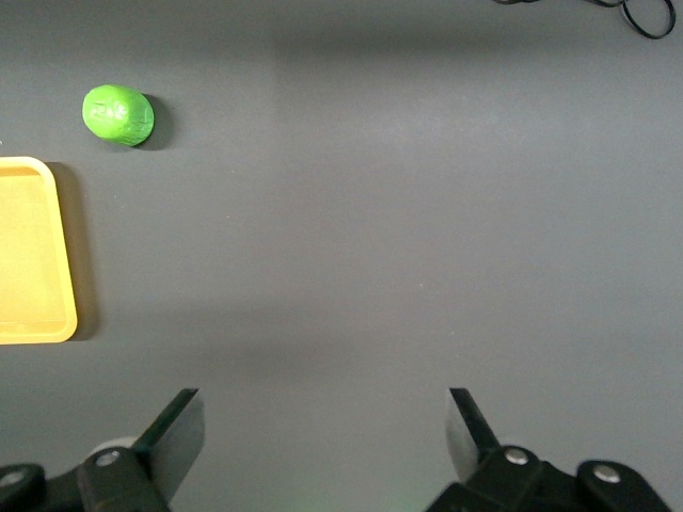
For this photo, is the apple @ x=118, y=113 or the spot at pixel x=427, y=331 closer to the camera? the apple @ x=118, y=113
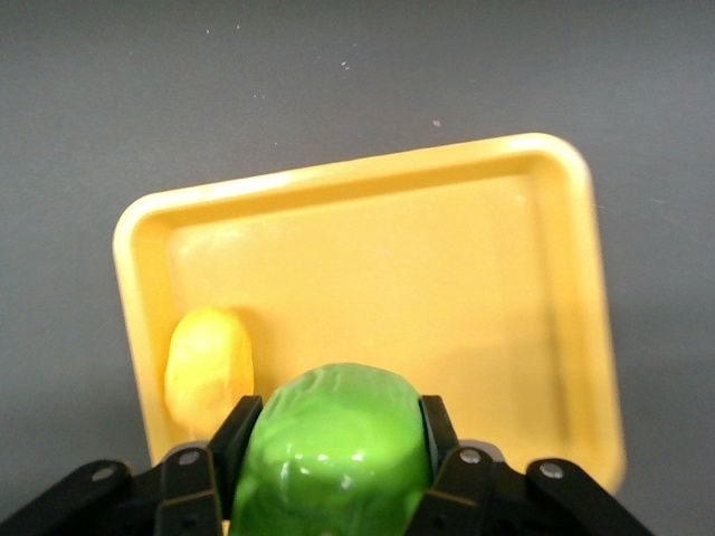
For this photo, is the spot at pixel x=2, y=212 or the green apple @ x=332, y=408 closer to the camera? the green apple @ x=332, y=408
